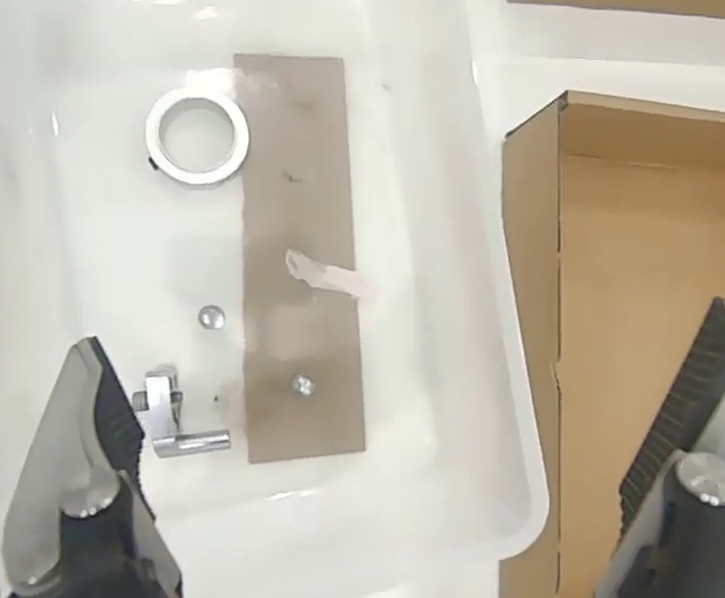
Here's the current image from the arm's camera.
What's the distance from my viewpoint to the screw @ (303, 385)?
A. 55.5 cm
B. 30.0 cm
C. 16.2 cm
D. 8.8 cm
B
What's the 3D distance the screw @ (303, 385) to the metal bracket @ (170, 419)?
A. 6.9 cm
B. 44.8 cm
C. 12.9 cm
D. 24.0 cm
A
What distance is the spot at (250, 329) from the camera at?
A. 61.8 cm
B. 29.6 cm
B
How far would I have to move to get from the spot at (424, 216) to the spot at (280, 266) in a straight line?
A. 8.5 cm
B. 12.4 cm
A
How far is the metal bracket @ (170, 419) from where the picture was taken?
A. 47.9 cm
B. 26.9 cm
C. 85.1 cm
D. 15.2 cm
B
